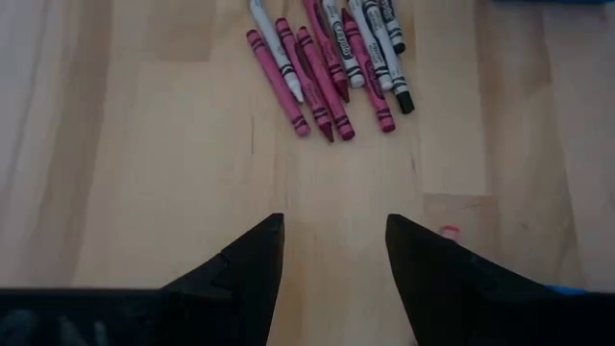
Prompt: Is it wrong to say the silvery-grey crayon seen at x=406, y=109 isn't to the right of the pink crayon seen at x=255, y=39?
Response: yes

Prompt: From the camera's view, is the claim 'the silvery-grey crayon seen at x=406, y=109 is not right of the pink crayon seen at x=255, y=39' mistaken?
Response: yes

